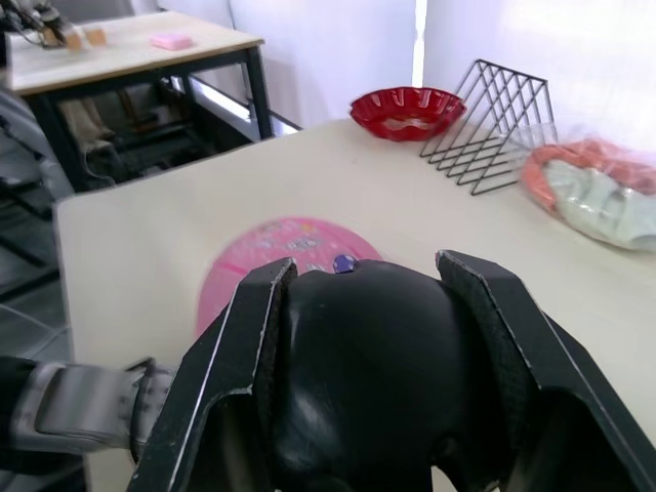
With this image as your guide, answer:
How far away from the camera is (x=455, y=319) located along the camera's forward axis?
0.242 feet

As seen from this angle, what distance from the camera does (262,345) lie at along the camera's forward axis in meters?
0.065

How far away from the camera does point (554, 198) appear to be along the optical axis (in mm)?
554

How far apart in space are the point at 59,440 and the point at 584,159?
684 millimetres

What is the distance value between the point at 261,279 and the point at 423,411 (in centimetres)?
3.8

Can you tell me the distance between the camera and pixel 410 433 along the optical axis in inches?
2.39

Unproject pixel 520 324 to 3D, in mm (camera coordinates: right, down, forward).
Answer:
(31, 13, 64)

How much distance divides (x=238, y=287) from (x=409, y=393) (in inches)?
1.45

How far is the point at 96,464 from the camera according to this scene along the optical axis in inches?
13.70

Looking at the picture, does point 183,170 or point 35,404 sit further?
point 183,170

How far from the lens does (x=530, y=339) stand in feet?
0.202

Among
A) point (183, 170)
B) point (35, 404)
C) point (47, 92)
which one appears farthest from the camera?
point (47, 92)

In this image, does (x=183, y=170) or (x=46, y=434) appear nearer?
(x=46, y=434)

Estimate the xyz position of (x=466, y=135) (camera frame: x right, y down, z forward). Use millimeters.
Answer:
(276, -213, 793)

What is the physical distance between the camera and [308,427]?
0.205 ft

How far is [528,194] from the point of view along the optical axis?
62.1 centimetres

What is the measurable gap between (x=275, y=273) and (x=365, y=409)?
0.034m

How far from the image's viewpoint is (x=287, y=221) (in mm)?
341

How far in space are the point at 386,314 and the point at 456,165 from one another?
0.685m

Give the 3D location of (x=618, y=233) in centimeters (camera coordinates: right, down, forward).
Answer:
(35.7, -1.2, 48.6)

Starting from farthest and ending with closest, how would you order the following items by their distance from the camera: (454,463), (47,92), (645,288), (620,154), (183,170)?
(47,92), (183,170), (620,154), (645,288), (454,463)

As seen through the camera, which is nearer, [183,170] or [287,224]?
[287,224]
